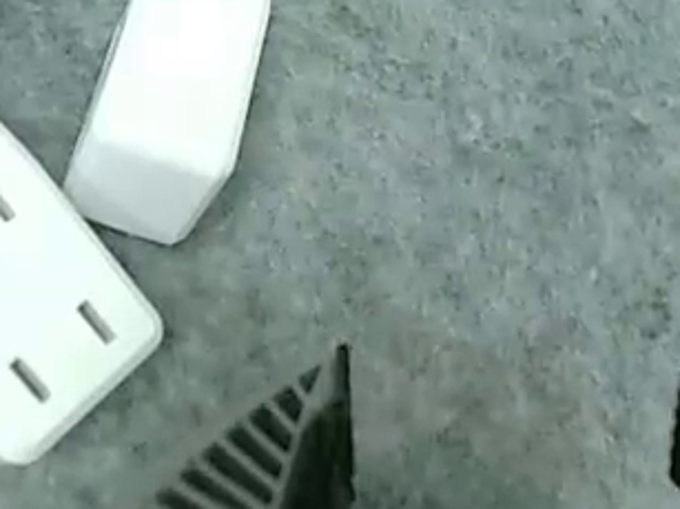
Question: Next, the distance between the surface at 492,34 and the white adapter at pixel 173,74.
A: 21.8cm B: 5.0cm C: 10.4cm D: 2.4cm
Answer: C

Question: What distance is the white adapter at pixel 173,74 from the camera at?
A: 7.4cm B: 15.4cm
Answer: B

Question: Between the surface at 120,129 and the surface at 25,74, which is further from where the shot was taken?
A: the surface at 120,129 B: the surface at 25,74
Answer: B

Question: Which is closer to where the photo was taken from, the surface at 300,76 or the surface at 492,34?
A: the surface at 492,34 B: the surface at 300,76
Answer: B

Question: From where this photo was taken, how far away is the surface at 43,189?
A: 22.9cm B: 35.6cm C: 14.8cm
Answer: C

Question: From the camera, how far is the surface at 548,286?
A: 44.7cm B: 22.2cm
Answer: B

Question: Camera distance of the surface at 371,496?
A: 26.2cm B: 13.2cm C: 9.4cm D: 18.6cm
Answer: D

